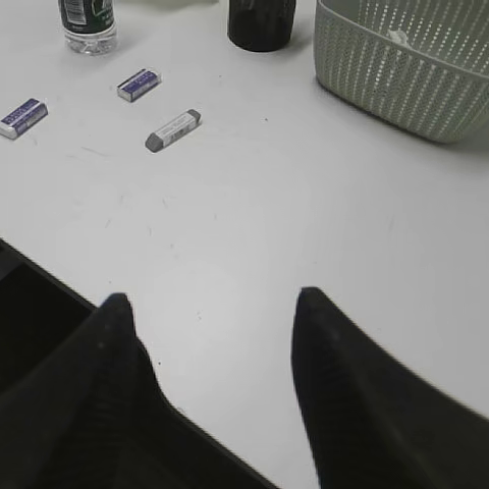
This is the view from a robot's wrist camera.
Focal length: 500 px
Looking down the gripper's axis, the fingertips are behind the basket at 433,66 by 34.9 cm.
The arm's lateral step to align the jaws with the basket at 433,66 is 19.4 cm right.
